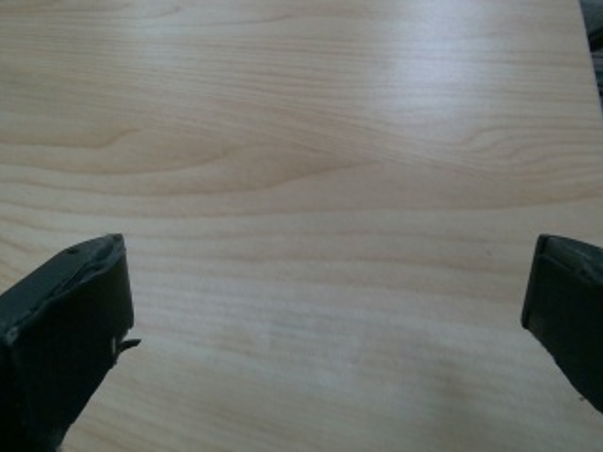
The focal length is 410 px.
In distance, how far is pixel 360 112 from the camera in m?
0.180

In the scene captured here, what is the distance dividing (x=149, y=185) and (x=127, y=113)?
0.155ft

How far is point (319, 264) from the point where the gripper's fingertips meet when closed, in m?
0.030

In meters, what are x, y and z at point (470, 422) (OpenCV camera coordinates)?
(0.047, 0.055, 0.114)

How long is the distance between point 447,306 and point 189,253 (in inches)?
3.55

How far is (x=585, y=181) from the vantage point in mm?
154

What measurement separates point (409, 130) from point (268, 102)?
0.064m

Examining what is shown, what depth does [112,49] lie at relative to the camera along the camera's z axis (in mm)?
217

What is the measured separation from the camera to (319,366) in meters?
0.124

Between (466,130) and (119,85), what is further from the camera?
(119,85)

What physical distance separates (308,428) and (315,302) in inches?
1.49

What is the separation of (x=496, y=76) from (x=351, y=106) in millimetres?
69

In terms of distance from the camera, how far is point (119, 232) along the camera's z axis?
0.507ft

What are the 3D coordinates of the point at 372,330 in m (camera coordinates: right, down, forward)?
(0.022, 0.033, 0.129)

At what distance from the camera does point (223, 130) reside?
0.179 m

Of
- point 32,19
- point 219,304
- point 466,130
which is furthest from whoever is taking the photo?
point 32,19

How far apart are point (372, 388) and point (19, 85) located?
221 millimetres

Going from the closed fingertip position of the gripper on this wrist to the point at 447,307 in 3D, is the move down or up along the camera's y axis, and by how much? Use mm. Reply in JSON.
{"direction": "down", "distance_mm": 20}

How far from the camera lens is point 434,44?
0.203 m

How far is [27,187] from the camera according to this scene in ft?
0.553

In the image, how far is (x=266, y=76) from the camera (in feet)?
0.646

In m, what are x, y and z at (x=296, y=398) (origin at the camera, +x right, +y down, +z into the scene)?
(-0.001, 0.051, 0.120)

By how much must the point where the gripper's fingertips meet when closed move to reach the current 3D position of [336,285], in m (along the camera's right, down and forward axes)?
(0.005, 0.013, 0.025)

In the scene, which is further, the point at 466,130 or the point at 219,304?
the point at 466,130

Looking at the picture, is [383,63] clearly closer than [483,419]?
No

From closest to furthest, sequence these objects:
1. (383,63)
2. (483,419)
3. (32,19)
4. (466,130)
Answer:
(483,419), (466,130), (383,63), (32,19)

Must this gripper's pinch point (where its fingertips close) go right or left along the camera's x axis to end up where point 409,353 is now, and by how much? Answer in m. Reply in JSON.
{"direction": "right", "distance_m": 0.026}
